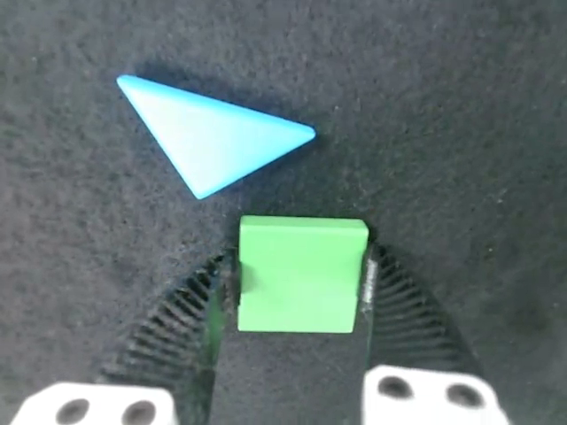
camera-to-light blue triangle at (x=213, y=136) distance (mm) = 97
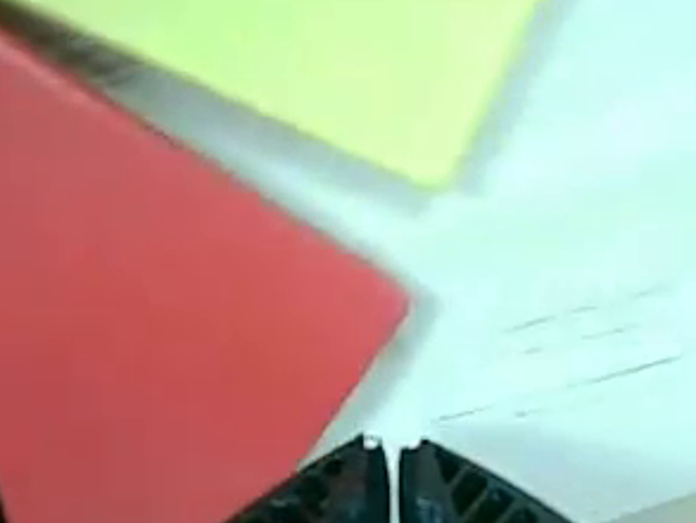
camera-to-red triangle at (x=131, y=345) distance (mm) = 132
